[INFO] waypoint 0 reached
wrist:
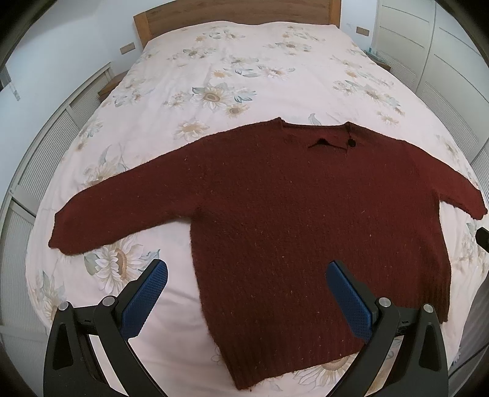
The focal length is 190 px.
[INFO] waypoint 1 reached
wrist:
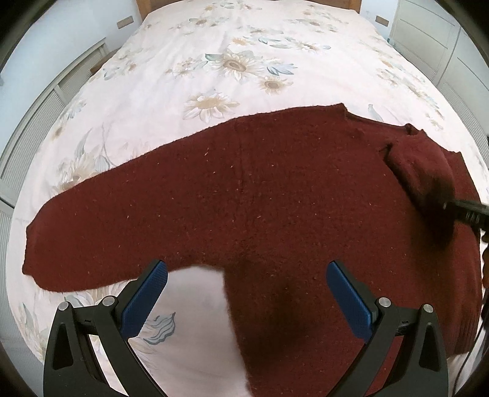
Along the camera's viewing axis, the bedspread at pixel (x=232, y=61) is 32 cm out.
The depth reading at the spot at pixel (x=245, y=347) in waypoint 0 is 19 cm.
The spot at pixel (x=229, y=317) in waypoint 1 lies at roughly 15 cm from the camera.
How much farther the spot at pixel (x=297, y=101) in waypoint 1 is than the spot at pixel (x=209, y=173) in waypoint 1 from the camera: 6 cm.
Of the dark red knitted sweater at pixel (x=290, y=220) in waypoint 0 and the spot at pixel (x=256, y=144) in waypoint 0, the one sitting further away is the spot at pixel (x=256, y=144) in waypoint 0.
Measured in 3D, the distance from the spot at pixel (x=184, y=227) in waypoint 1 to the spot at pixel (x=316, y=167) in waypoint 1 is 15 cm.
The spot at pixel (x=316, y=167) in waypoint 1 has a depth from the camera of 20 cm.
